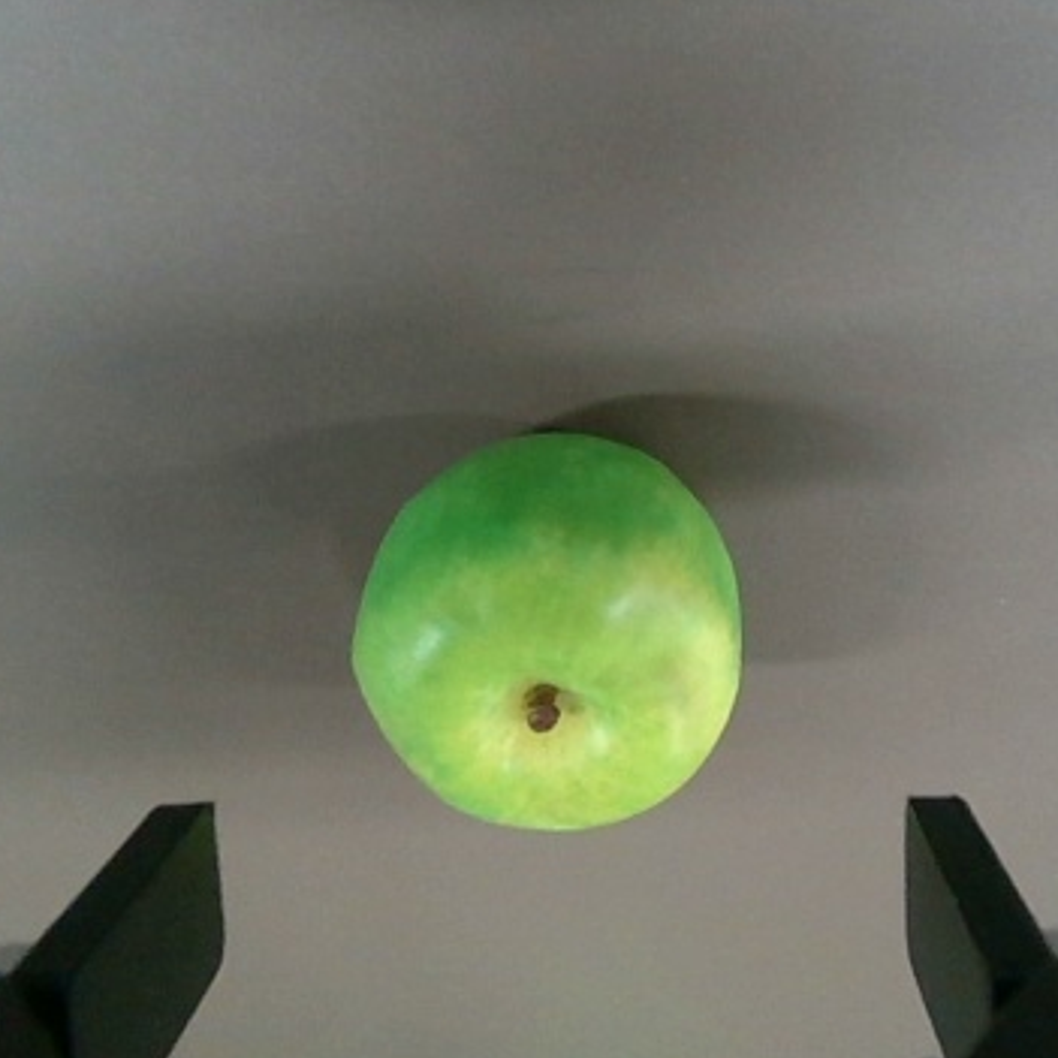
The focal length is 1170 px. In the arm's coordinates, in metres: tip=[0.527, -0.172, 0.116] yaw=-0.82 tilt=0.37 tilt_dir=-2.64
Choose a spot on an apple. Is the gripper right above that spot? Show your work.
Apple: pixel (547, 631)
Spot straight below the gripper: (616, 522)
Error right in the image ≈ -0.012 m
Error up in the image ≈ -0.015 m
Image right, in the arm's axes = (cos(yaw), sin(yaw)) = (cos(-0.82), sin(-0.82)) = (0.682, -0.731)
Image up, in the arm's axes = (-sin(yaw), cos(yaw)) = (0.731, 0.682)
Move = error right * image right + error up * image up = -0.012 * (0.682, -0.731) + (-0.015) * (0.731, 0.682) = (-0.019, -0.001) m
Goal = tip + move = (0.527, -0.172) + (-0.019, -0.001) = (0.508, -0.173) m
Length of the move = sqrt((-0.019)^2 + (-0.001)^2) = 0.019 m
Lined up (within 0.02 m)? 0.019 < 0.02, so yes
